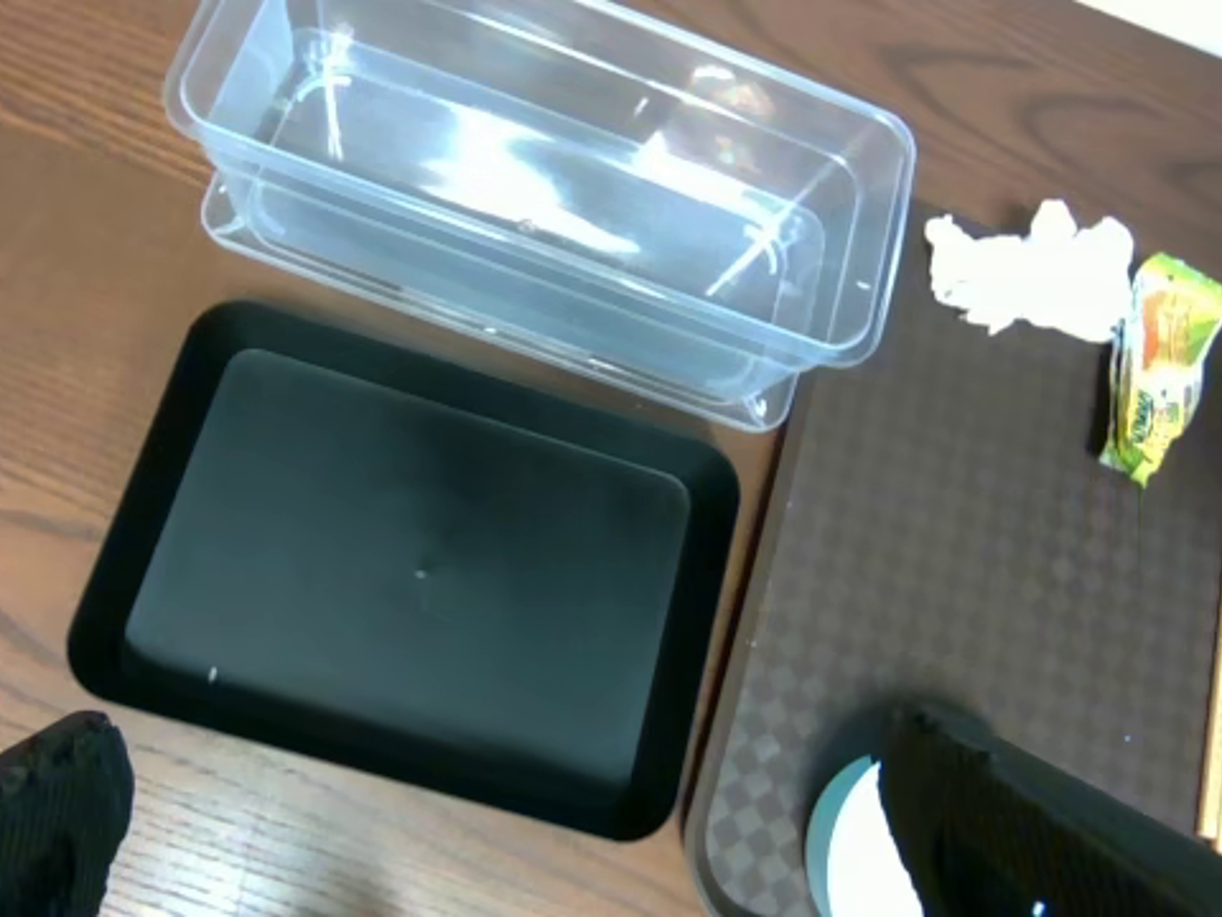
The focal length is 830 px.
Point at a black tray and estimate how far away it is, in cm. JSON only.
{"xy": [408, 576], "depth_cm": 39.9}
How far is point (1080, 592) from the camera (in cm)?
44.6
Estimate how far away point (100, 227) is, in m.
0.423
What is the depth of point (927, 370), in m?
0.465
